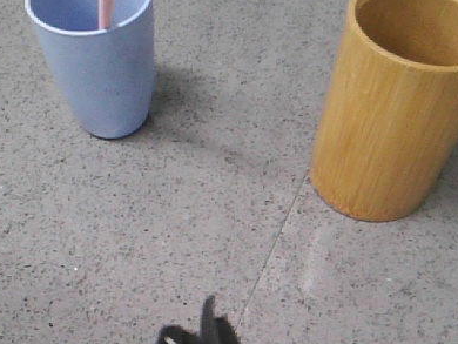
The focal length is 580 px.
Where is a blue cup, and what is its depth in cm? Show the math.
Location: (102, 67)
Edges: (43, 49), (153, 46)
Apparent size = √((153 - 43)² + (49 - 46)²) = 110 px
True size ≈ 6.8 cm
Depth = focal length × true size / apparent size = 580 × 6.8 / 110 = 35.9 cm
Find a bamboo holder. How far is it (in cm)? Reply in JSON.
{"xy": [426, 40], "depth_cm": 34.1}
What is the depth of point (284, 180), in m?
0.404
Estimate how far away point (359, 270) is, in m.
0.362
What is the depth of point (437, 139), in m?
0.314
